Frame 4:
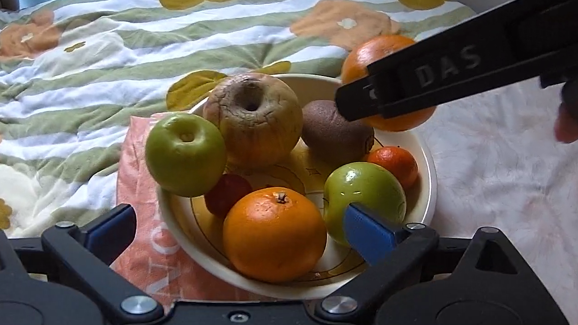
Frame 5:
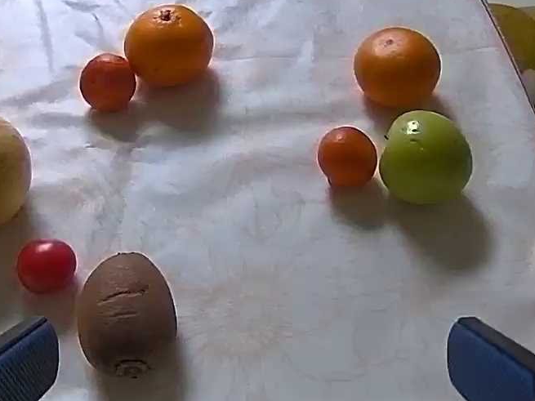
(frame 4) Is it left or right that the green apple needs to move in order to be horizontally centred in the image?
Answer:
right
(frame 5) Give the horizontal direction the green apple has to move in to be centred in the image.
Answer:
left
